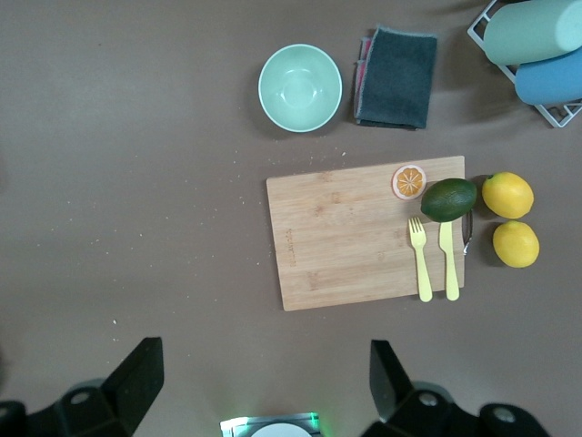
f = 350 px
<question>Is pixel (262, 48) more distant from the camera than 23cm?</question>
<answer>Yes.</answer>
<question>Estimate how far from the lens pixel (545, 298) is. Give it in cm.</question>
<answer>66.3</answer>
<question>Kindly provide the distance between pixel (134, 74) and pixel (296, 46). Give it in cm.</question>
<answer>25.2</answer>
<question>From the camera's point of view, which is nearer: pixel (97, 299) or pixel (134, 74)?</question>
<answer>pixel (134, 74)</answer>
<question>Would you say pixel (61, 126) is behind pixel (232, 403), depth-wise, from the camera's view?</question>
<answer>No.</answer>
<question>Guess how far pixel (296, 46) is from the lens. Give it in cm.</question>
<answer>49.7</answer>
